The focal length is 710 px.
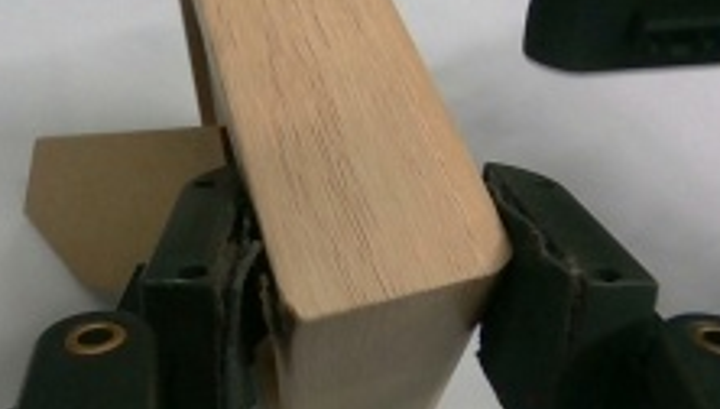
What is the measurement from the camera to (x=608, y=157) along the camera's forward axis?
1.051ft

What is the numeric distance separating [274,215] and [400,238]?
0.013 metres

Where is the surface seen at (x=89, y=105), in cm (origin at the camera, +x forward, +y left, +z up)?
(22.7, 9.0, 3.3)

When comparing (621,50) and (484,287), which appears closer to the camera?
(484,287)

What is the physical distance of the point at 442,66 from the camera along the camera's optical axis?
314 millimetres

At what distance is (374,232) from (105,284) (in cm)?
13.4

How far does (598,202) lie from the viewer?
0.975 feet

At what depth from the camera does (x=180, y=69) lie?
9.94 inches

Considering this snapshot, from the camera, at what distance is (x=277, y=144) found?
79 millimetres

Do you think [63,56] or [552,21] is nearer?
[552,21]

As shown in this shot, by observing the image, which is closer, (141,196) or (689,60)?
(689,60)

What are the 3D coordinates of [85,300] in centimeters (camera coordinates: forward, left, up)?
(18.7, 7.5, -2.6)

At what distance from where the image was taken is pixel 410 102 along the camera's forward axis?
8.5 cm

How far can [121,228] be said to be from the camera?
184 mm

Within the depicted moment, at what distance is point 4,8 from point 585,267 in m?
0.236

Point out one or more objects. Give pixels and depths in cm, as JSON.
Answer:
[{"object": "brown cardboard back stand", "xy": [102, 202], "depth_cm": 18.5}]

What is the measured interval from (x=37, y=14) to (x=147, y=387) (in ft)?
0.730

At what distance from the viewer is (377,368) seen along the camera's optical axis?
87 mm
